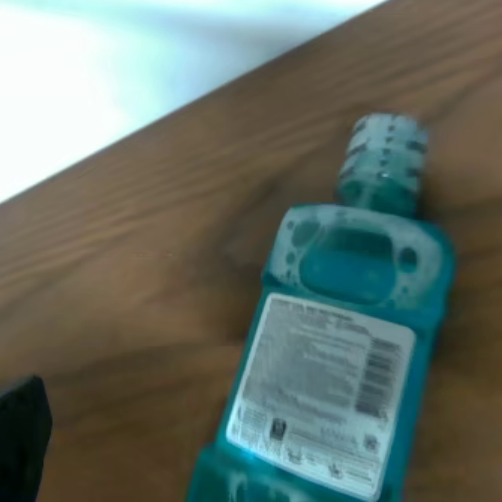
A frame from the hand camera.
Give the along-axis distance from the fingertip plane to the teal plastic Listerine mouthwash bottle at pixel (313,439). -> about 4.6 centimeters
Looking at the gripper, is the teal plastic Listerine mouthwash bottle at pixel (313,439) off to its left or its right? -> right
